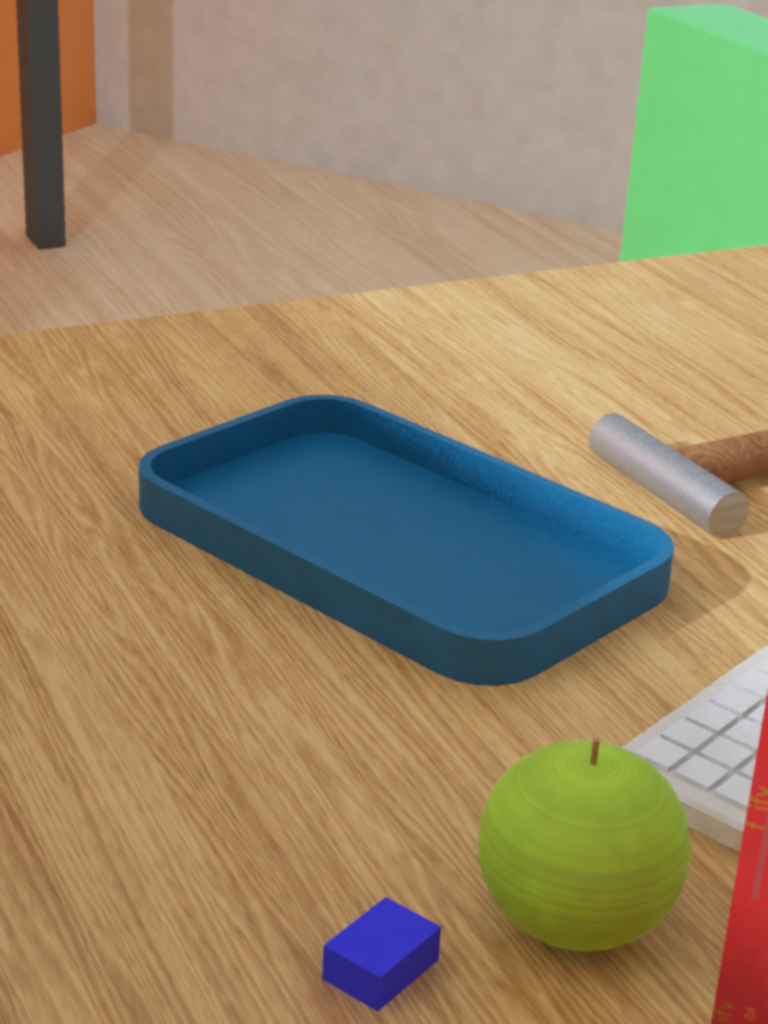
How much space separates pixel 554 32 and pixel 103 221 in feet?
3.414

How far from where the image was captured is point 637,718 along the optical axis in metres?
0.802

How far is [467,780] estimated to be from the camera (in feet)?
2.475

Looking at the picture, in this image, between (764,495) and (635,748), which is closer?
(635,748)

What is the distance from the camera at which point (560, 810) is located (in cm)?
63.0

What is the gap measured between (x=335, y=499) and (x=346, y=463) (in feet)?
0.149

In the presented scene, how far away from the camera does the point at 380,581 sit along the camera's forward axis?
0.895m

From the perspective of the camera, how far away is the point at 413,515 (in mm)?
960

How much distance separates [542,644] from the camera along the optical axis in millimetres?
824

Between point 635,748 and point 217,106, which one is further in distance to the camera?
point 217,106

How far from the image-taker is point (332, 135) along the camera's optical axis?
4246 millimetres

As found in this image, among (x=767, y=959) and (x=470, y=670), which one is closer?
(x=767, y=959)

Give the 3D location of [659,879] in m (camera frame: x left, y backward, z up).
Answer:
(-0.095, -0.632, -0.127)

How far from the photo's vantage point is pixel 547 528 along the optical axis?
95.4 centimetres

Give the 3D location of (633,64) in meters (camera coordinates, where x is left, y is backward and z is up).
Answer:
(-0.524, -3.830, 0.939)

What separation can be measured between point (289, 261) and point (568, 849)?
10.350 feet

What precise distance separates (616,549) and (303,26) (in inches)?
135.63
